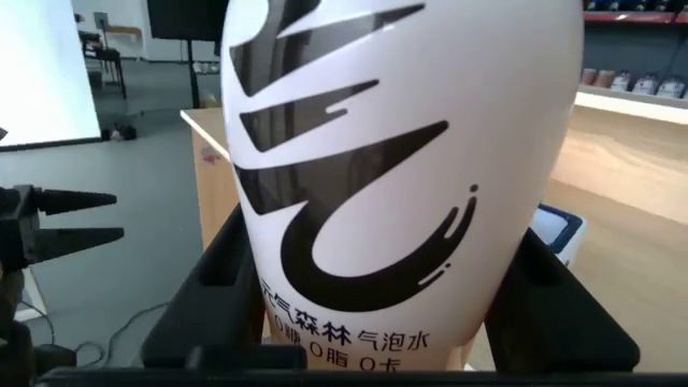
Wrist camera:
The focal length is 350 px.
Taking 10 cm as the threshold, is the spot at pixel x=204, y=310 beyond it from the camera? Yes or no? no
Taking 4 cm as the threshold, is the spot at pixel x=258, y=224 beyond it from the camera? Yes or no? yes
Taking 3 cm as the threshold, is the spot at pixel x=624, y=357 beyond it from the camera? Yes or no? yes
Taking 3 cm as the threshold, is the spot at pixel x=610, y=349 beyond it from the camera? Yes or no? yes
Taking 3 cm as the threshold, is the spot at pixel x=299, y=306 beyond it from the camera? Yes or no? yes
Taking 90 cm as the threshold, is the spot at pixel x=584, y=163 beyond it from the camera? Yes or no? no
